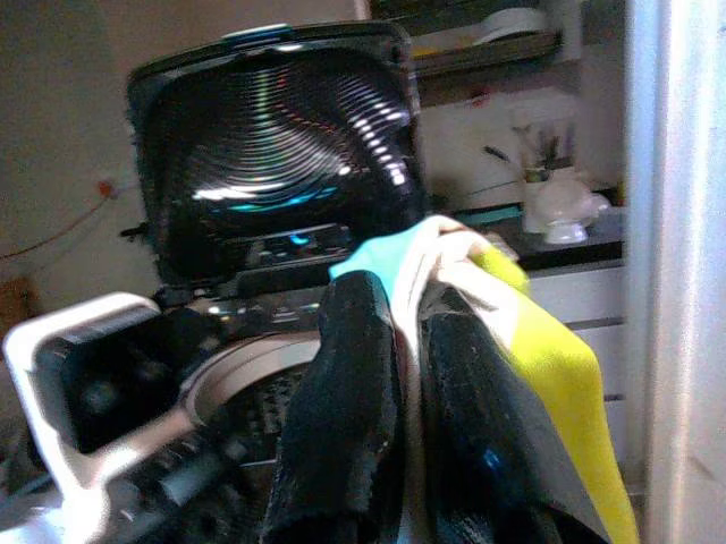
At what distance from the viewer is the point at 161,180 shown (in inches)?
27.60

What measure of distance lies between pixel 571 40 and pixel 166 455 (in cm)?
134.7

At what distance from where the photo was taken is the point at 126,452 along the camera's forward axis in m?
0.166

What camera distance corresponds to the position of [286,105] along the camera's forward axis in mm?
670

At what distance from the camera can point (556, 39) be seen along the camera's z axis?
1.177 meters

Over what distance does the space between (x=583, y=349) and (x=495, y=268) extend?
27mm

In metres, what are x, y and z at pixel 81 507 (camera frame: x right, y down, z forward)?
(-0.097, 0.083, 0.156)

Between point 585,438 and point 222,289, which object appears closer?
point 585,438

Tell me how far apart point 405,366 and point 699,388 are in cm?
29.8

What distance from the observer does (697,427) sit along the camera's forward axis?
0.967 ft

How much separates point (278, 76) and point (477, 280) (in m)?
0.647

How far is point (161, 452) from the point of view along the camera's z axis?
17.1cm

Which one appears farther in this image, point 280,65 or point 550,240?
point 550,240

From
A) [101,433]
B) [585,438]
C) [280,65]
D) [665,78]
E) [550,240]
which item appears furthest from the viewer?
[550,240]

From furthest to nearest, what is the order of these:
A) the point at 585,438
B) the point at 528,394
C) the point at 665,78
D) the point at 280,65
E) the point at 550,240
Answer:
1. the point at 550,240
2. the point at 280,65
3. the point at 665,78
4. the point at 585,438
5. the point at 528,394

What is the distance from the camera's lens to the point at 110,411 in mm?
161

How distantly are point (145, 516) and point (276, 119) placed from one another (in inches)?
23.56

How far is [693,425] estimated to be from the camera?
297 mm

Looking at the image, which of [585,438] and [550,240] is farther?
[550,240]

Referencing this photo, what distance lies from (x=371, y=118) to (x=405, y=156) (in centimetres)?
7.7

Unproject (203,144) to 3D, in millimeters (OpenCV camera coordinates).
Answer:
(-240, -183, 684)

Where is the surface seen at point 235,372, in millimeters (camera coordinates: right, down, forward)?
(-227, 188, 810)

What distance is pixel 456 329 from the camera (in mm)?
75
